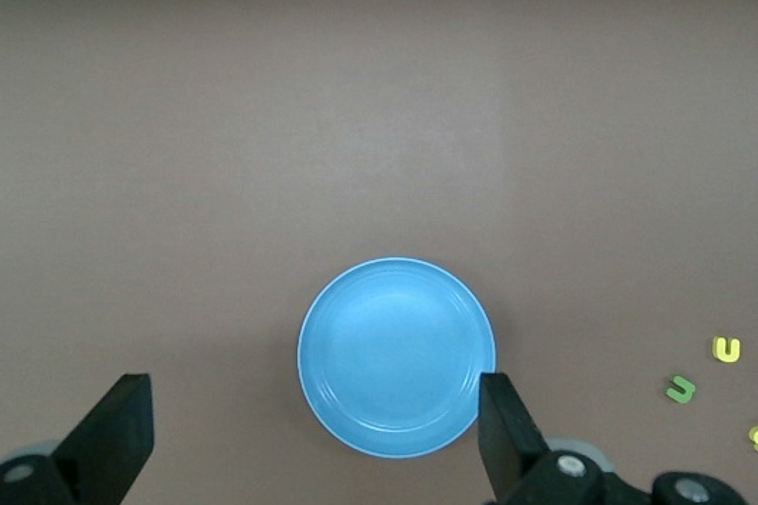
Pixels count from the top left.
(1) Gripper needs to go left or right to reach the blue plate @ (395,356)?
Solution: Right, that's it.
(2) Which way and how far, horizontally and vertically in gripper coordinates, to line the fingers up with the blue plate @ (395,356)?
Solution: Go 5.4 cm to the right and 16.0 cm down.
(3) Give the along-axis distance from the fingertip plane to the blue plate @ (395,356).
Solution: Roughly 39.5 cm.
